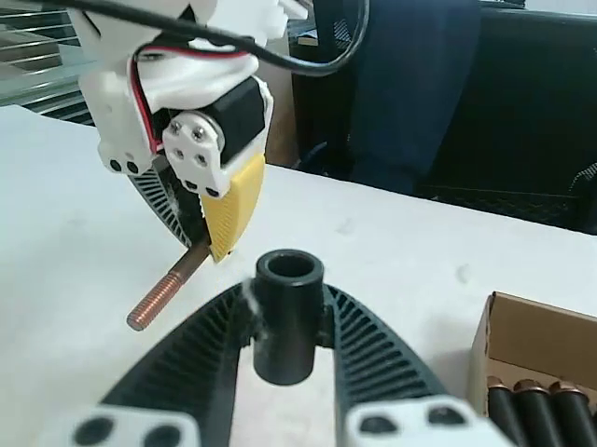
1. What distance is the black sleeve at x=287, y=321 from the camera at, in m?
0.119
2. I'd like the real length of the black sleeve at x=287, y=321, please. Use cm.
4.2
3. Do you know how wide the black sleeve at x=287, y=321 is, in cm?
2.0
